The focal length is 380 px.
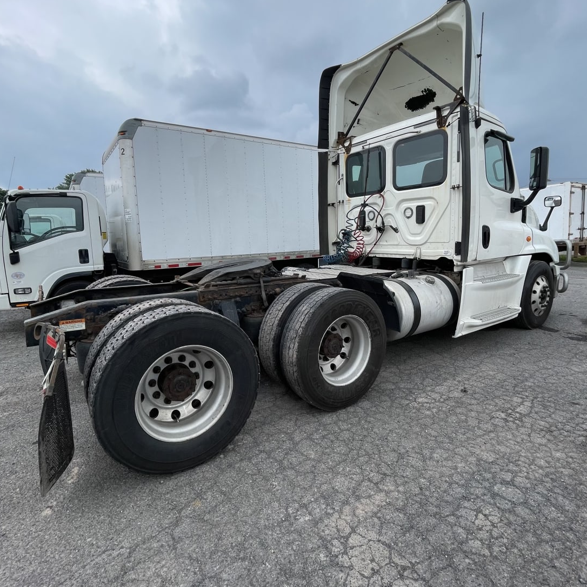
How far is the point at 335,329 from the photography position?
11.3ft

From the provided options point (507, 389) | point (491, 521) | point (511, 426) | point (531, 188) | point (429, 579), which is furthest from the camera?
point (531, 188)

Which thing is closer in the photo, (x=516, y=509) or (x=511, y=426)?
(x=516, y=509)

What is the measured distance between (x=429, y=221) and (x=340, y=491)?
343cm

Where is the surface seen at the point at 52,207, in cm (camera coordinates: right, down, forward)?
(-412, -148, 656)

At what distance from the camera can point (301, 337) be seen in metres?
3.08

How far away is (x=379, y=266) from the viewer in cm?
560

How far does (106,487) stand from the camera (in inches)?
96.2

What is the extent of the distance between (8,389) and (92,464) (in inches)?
83.9

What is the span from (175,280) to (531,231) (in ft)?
16.0

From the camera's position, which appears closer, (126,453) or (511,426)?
(126,453)

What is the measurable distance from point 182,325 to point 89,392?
0.66 metres

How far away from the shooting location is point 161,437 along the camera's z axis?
2.49m

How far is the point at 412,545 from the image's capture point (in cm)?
194

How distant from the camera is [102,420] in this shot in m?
2.23

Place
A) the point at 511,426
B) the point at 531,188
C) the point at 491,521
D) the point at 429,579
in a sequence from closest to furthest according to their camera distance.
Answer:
the point at 429,579 → the point at 491,521 → the point at 511,426 → the point at 531,188

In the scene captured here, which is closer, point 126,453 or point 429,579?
point 429,579

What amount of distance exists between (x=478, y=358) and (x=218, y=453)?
134 inches

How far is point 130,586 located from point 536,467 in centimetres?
246

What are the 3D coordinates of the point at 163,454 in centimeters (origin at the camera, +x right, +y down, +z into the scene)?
(-82, 101, 244)

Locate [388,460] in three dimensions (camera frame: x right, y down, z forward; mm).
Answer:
(654, 1148, 2630)

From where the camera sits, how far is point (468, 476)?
2440 mm

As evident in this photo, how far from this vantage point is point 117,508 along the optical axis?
2.25 m
